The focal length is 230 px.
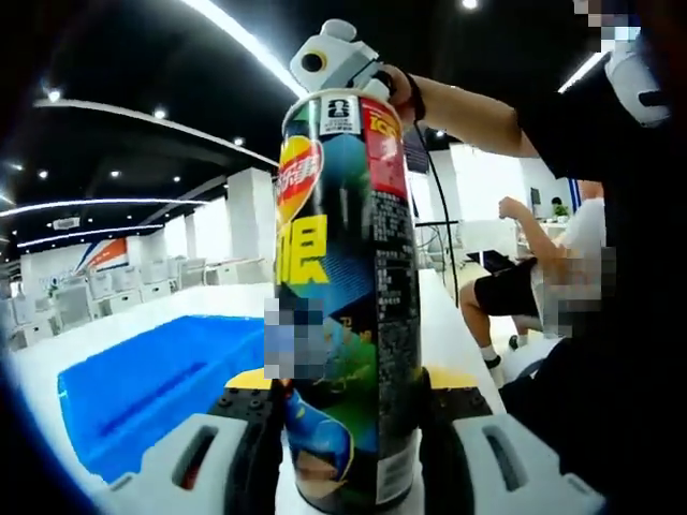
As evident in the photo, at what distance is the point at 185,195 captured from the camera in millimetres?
4399

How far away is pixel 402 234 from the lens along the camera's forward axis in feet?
0.262

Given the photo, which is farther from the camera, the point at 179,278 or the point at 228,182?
the point at 228,182

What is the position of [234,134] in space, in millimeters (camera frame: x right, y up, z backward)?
(-1847, 2013, -2836)

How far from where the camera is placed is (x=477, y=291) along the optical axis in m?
0.994

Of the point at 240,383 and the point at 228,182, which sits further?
the point at 228,182

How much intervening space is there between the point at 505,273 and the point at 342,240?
1.044m

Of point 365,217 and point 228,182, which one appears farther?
point 228,182

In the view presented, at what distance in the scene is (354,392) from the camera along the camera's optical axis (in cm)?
6.6

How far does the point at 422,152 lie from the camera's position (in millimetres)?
1064

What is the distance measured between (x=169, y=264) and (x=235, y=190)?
2.676 metres

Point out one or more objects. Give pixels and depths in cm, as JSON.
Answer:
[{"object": "upright chip container", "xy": [346, 290], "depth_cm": 7.1}]

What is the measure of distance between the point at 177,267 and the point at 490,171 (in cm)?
531.3

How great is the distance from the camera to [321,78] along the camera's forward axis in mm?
173

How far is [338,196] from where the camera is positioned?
0.074m

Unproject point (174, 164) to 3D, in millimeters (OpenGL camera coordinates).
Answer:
(-3277, 1798, -2958)

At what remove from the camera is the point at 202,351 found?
0.812 feet

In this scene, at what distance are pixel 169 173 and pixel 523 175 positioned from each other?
7.084 metres
